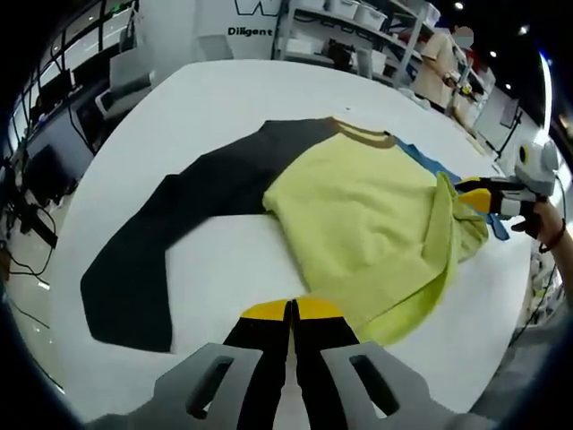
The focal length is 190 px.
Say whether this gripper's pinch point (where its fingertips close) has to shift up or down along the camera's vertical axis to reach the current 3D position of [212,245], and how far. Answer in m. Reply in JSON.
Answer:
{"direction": "up", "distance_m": 0.026}

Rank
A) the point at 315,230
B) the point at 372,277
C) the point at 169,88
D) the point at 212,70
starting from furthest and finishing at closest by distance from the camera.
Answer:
the point at 212,70, the point at 169,88, the point at 315,230, the point at 372,277

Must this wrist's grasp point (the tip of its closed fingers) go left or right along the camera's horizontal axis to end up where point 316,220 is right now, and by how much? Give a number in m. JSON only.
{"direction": "right", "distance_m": 0.025}

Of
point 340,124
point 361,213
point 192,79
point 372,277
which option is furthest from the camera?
point 192,79

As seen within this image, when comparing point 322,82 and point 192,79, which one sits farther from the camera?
point 322,82

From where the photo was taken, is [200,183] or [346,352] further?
[200,183]

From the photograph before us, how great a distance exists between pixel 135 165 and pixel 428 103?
124.3 cm

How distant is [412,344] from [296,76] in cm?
67.1

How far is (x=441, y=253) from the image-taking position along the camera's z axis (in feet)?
0.473

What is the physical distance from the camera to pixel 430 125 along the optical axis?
1.711 ft

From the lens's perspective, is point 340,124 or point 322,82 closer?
point 340,124

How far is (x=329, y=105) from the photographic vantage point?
1.162ft

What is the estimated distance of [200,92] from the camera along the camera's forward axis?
12.70 inches

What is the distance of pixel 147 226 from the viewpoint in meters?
0.127

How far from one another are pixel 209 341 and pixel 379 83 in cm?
121.7

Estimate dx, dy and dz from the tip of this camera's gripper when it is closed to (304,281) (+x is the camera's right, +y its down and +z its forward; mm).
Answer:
(13, 0, 11)

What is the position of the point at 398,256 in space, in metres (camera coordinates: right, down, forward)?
(0.100, 0.039, 0.151)

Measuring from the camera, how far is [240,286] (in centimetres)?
12.6

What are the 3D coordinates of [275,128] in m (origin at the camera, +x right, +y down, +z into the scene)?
(-0.021, -0.117, 0.238)

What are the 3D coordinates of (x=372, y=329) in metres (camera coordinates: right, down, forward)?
(0.060, 0.085, 0.113)

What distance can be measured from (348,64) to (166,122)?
6.929 ft

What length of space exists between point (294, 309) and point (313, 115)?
0.313m

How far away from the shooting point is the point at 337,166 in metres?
0.214

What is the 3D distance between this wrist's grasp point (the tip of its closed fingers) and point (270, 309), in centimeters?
3.5

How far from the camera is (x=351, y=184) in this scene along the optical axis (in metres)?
0.200

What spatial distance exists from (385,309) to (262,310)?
9.3 cm

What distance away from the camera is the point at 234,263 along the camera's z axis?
0.443ft
